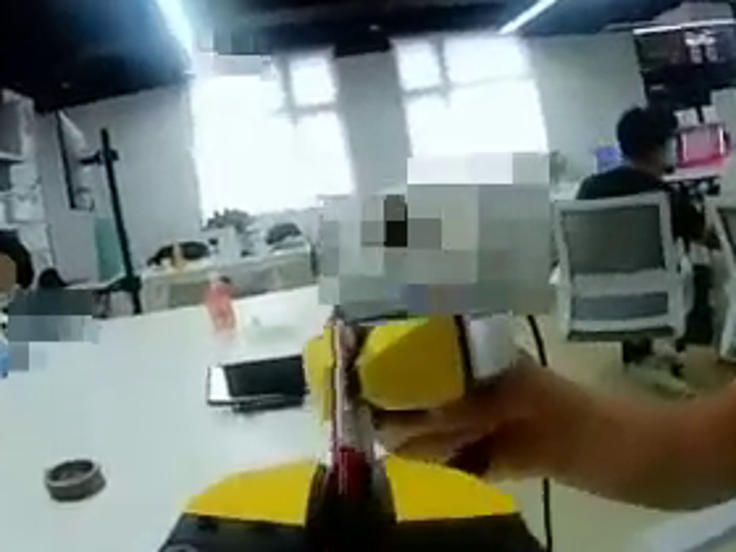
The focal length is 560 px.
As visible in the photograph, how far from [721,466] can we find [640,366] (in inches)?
94.77

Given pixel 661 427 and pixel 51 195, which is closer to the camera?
pixel 661 427

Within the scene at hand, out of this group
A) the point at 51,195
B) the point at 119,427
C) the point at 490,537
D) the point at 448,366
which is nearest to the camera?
the point at 490,537

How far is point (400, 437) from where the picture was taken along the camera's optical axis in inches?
9.80

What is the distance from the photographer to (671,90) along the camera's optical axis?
245.4 cm

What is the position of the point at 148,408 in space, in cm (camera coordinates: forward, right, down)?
(91.1, -38.5, 24.3)

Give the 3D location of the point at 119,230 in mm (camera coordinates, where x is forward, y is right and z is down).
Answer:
(2168, -1047, -173)

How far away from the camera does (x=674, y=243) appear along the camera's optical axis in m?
1.80

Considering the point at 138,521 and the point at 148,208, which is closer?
the point at 138,521

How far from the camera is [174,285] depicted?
10.504 ft

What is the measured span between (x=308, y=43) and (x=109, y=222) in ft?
11.69

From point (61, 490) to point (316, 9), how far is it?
4482 mm

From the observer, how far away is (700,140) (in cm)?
248.7

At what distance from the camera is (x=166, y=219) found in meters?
5.00

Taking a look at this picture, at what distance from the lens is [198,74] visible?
493.2 centimetres

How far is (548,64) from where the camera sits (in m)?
5.25

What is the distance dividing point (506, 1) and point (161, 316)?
4.46 metres
